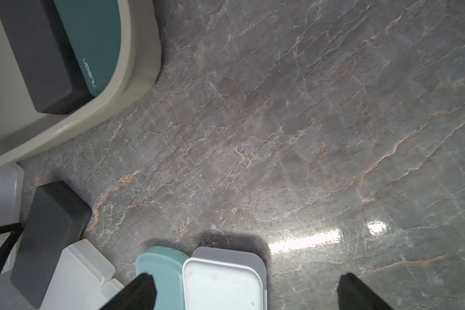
How far forward is the teal case at 89,17, measured from the fingertips along where the gripper points?
(A) 6.4 in
(B) 2.5 in
(C) 4.0 in
(D) 1.6 in
Answer: A
By how much, and which way, is the teal case at 89,17 off to the side of the gripper?
(A) right 5.7 in
(B) left 5.7 in
Answer: B
Is it an upward or downward move in the gripper's image to point at the teal case at 89,17?
(A) down
(B) up
Answer: B
